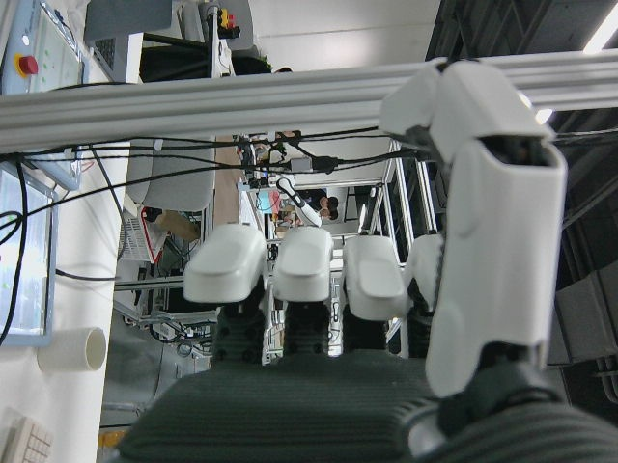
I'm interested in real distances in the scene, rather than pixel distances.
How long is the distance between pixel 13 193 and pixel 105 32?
1.790ft

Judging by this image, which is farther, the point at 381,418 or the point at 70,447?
the point at 70,447

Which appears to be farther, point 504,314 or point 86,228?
point 86,228

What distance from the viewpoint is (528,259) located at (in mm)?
96

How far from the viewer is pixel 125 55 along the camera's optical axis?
132.5 cm

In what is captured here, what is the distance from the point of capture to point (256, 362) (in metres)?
0.171

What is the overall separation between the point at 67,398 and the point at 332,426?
3.320 ft

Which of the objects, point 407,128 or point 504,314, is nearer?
point 504,314

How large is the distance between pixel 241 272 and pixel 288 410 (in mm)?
61

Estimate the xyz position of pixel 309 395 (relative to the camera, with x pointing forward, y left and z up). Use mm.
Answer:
(102, 0, -37)

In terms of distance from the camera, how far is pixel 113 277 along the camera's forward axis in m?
1.123

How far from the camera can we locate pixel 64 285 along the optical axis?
93.6 centimetres

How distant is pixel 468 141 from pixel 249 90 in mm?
435

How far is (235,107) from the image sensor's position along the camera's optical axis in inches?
19.57

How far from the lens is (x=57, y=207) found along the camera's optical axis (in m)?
0.875

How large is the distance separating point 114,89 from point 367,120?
0.289 metres

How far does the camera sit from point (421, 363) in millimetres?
127

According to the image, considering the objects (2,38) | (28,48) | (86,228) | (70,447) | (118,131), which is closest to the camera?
(2,38)

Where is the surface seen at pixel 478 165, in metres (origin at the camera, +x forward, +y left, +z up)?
(0.099, -0.037, 0.015)

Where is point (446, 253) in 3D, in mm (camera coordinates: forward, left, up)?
(109, -33, -4)

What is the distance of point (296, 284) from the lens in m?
0.167

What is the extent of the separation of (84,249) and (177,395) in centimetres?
105.4

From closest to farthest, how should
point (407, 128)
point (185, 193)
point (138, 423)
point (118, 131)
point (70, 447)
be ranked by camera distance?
point (138, 423) < point (407, 128) < point (118, 131) < point (70, 447) < point (185, 193)
